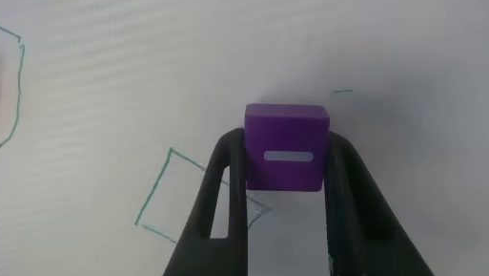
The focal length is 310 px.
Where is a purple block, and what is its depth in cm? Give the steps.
Pixel: (285, 128)
Endpoints: (285, 190), (287, 105)
Size in the image = sqrt((287 - 285)^2 + (190 - 105)^2) = 85 px
Real size: about 3.2 cm
Distance from the camera = focal length * real size / size in the image = 310 * 3.2 / 85 = 11.7 cm
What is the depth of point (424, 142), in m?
0.132
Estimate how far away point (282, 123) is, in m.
0.106
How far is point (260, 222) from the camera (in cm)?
14.9
